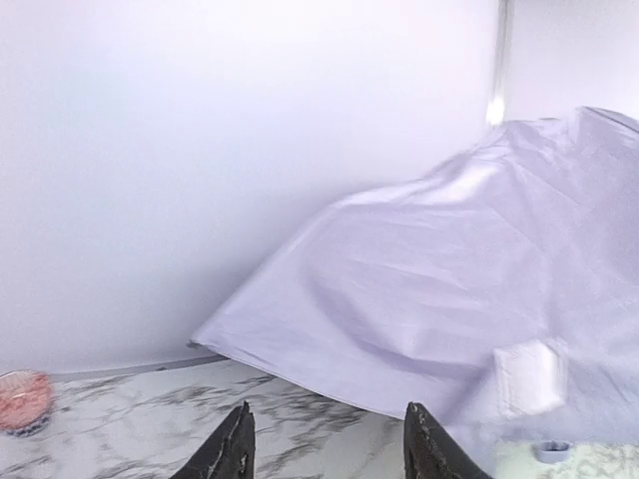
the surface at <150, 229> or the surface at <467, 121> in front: surface at <150, 229>
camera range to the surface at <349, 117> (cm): 59.3
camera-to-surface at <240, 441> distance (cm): 7.8
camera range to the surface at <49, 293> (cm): 40.2
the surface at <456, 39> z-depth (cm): 66.6
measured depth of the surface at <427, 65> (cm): 64.7
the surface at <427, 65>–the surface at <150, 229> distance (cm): 64.4
